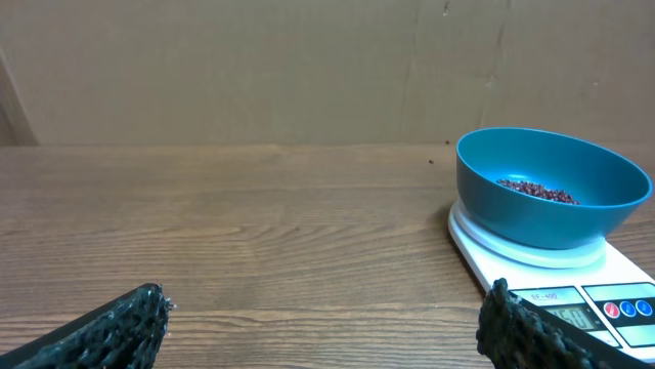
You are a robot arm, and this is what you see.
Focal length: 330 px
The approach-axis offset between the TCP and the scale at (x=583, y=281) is 6.2 inches.
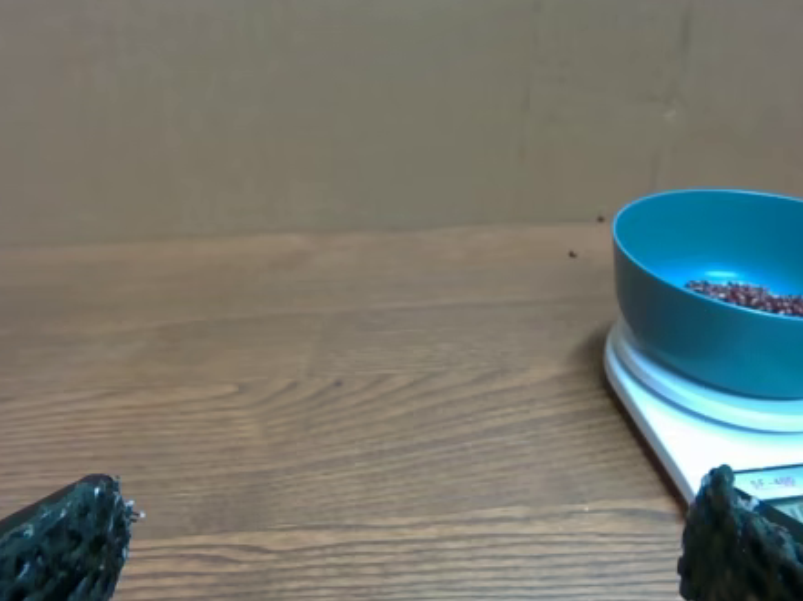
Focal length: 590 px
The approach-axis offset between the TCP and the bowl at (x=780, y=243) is 11.9 inches.
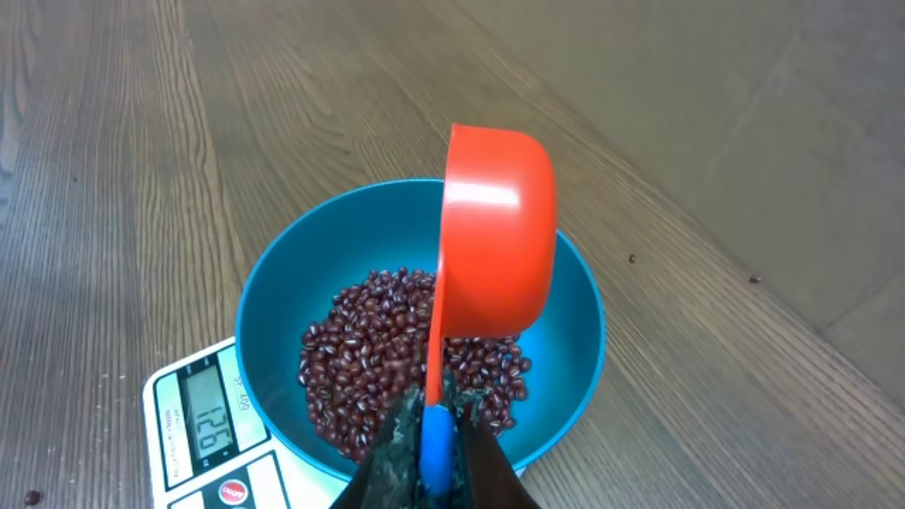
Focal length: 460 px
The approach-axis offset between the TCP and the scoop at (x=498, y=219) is 1.0 inches.
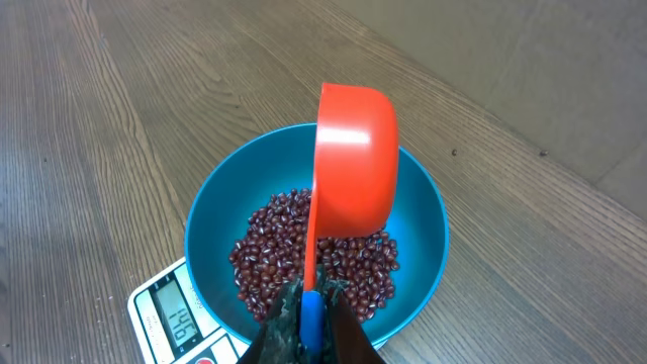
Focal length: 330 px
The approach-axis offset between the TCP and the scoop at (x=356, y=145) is 1.0 inches.
